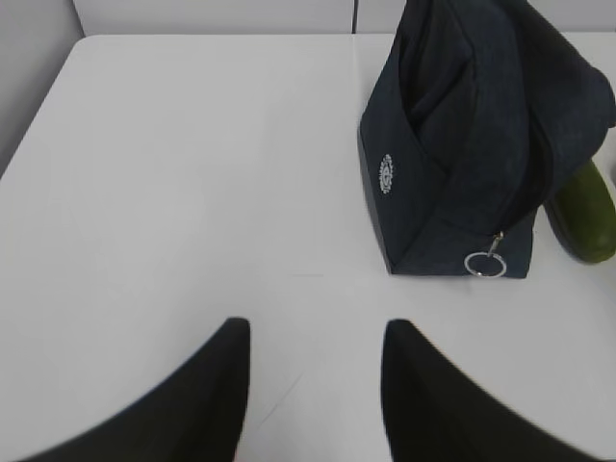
Find the difference in distance from the camera, the point at column 38, row 316 versus the bag at column 463, row 144. Answer in millimetres. Digits only.
=> 78
At what distance from the camera does the point at column 96, row 163 appear (millimetres)? Digits only.
=> 508
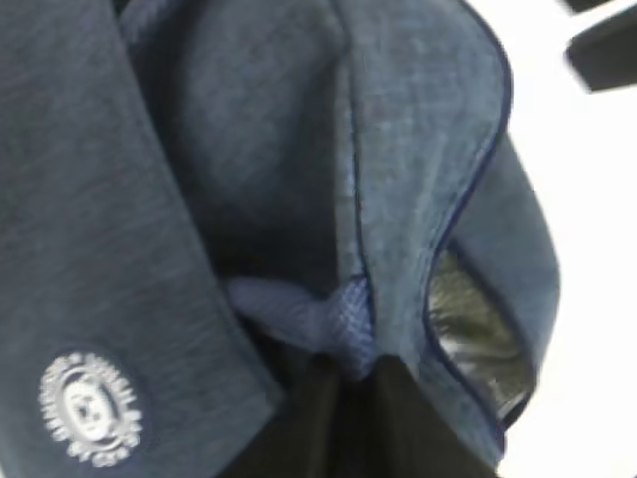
Find the difference in distance from the camera, the point at column 556, row 168 versus the point at column 199, row 443. Answer in millimetres. Digits only.
=> 237
At what distance from the camera does the point at column 572, row 380 appear (millimetres)? Digits only.
=> 339
